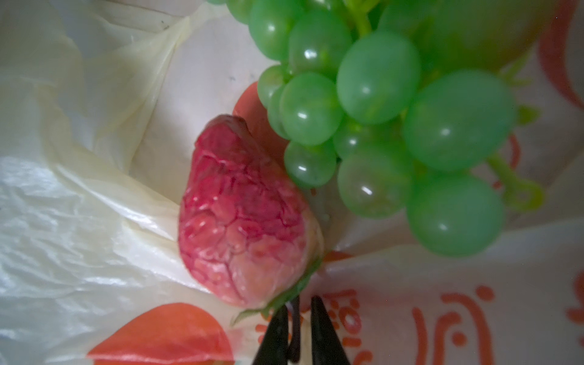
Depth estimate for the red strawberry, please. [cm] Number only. 6.2
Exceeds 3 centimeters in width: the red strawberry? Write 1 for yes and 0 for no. 1
